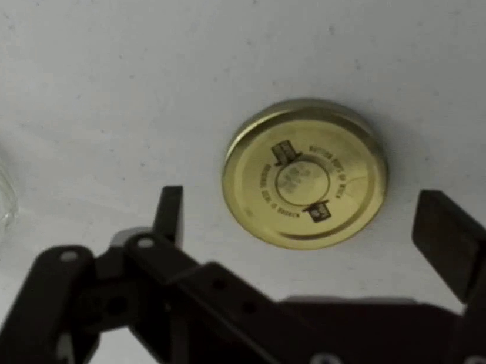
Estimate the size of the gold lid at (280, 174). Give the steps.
Actual size ≈ 6.7 cm
Opposite edges: (223, 174), (386, 174)
Size in the image = 386 - 223 = 163 px
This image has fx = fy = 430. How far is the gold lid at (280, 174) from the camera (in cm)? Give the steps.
Depth = focal length × actual size / size in the image = 430 × 6.7 / 163 = 17.7 cm
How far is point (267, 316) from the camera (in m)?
0.082
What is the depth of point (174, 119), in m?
0.180
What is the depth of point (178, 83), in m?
0.173
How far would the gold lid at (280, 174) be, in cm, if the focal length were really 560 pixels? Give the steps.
Depth = focal length × actual size / size in the image = 560 × 6.7 / 163 = 23.0 cm
